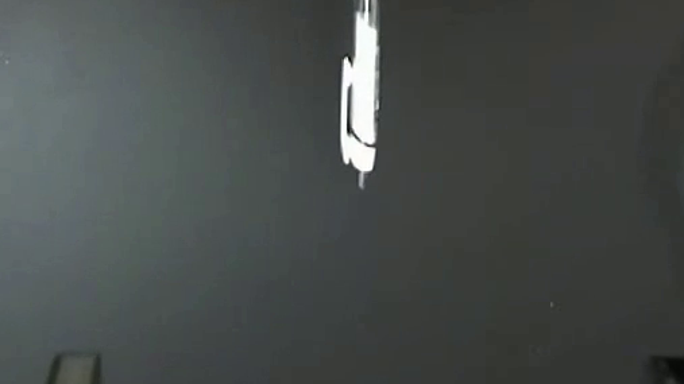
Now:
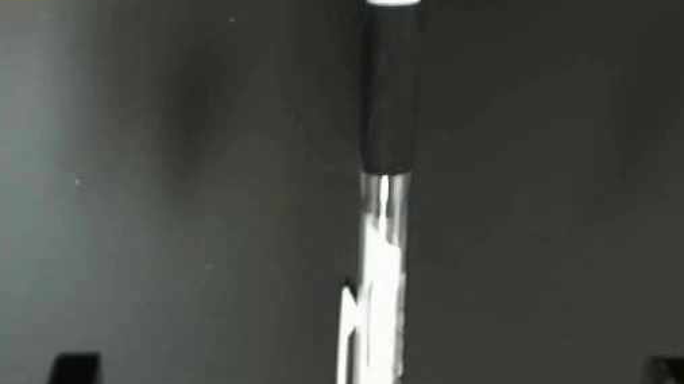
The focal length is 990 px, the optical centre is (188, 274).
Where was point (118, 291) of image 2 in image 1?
[215, 66]
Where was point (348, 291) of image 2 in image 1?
[347, 61]
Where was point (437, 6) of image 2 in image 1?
out of view
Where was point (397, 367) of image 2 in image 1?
[375, 106]
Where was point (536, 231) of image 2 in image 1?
[452, 22]
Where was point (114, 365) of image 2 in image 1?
[211, 114]
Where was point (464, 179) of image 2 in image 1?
out of view
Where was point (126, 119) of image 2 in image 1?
out of view
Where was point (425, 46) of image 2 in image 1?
out of view
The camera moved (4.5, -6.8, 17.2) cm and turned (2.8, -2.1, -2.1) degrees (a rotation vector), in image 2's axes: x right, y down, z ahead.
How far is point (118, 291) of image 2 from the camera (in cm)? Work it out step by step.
Same point in image 1: (215, 66)
Lens distortion: small
With the camera's turn undone = (215, 66) rotated by (-2.8, 2.1, 2.1) degrees = (258, 117)
Parallax in y = 117 - 291 = -174 px
Pixels from centre = 117 - 274 = -157 px
Depth = (focal length * move down - pixels from centre * move ahead) / parallax = (990 * (-6.8) - (-157) * 17.2) / (-174) = (-6732 - (-2700.4)) / (-174) = -4031.6 / (-174) = 23.2 cm
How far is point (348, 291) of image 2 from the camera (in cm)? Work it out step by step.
Same point in image 1: (347, 61)
Lens distortion: small
With the camera's turn undone = (347, 61) rotated by (-2.8, 2.1, 2.1) degrees = (390, 116)
Parallax in y = 116 - 291 = -175 px
Pixels from centre = 116 - 274 = -158 px
Depth = (focal length * move down - pixels from centre * move ahead) / parallax = (990 * (-6.8) - (-158) * 17.2) / (-175) = (-6732 - (-2717.6)) / (-175) = -4014.4 / (-175) = 22.9 cm
